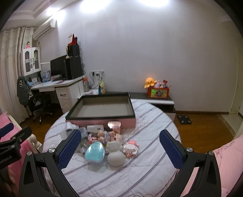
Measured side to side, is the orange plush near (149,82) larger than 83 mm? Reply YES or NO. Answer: YES.
